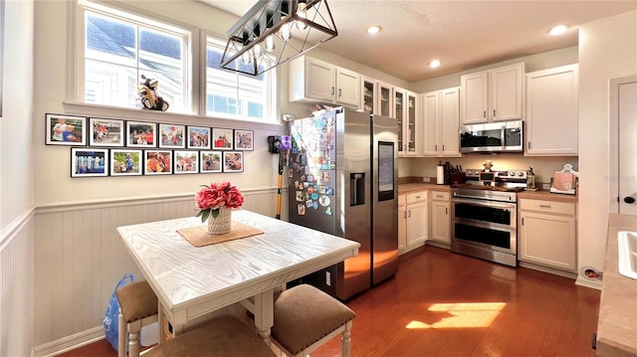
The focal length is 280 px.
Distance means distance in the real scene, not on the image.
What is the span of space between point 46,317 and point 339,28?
3.45 metres

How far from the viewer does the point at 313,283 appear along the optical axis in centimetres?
279

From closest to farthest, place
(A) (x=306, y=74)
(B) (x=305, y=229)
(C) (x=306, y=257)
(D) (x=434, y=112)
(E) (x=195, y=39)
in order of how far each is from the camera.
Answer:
(C) (x=306, y=257)
(B) (x=305, y=229)
(E) (x=195, y=39)
(A) (x=306, y=74)
(D) (x=434, y=112)

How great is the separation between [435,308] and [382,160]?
4.86 feet

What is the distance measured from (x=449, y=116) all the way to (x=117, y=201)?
165 inches

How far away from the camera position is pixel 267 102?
9.95ft

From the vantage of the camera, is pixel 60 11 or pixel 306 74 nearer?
pixel 60 11

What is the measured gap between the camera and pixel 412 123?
4.42 metres

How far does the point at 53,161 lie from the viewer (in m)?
1.88

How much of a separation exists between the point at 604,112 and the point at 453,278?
2.20 meters

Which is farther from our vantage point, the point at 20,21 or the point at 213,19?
the point at 213,19

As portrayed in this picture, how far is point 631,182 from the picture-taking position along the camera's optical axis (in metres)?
2.55

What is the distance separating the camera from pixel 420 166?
16.0ft

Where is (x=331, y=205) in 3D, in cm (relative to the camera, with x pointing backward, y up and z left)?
(-257, -25, -12)

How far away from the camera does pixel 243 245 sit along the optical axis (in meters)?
1.42

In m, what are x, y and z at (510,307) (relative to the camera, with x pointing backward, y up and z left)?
(-2.44, -1.14, -1.68)

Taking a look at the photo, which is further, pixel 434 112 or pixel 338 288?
pixel 434 112

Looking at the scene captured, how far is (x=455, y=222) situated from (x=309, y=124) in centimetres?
254

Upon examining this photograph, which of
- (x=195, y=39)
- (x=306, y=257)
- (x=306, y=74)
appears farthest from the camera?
(x=306, y=74)

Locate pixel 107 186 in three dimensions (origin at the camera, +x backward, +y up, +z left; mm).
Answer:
(-2080, -60, 1578)

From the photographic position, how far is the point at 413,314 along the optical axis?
2.35m

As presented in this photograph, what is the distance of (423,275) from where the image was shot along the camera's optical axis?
10.3ft

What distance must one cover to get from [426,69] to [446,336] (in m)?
3.69
